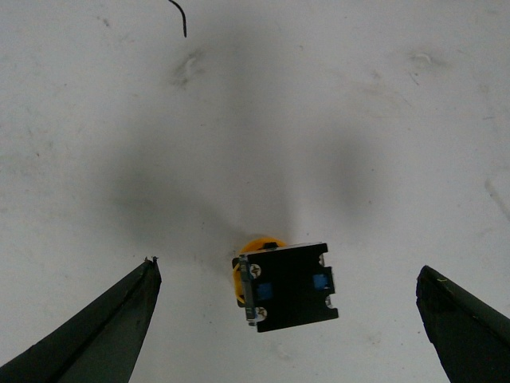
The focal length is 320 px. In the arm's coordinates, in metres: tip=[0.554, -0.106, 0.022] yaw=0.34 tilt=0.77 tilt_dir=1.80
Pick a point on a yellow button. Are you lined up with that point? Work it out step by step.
Yellow button: at (286, 286)
Spot straight below the gripper: (271, 264)
Offset right in the picture ≈ 0.006 m
Offset up in the picture ≈ -0.008 m
Picture right, in the arm's axes = (cos(yaw), sin(yaw)) = (cos(0.34), sin(0.34)) = (0.943, 0.333)
Picture up, in the arm's axes = (-sin(yaw), cos(yaw)) = (-0.333, 0.943)
Move = offset right · picture right + offset up · picture up = 0.006 · (0.943, 0.333) + (-0.008) · (-0.333, 0.943) = (0.008, -0.006) m
Goal = tip + move = (0.554, -0.106) + (0.008, -0.006) = (0.562, -0.112) m
Distance to move = √(0.008² + (-0.006)²) = 0.010 m
Lined up (within 0.02 m)? 0.010 < 0.02, so yes
